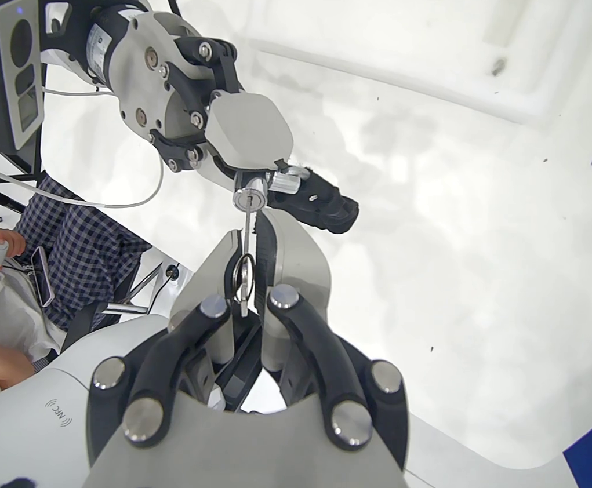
How far off is the keyhole at <250, 201> from whoever took this picture (metres)? -> 0.148 metres
distance camera the surface at <227, 263>
Report lengths in metres. -> 0.105 metres
How far into the scene is the surface at <102, 230>, counting from the camera (metres)? -> 0.573 metres
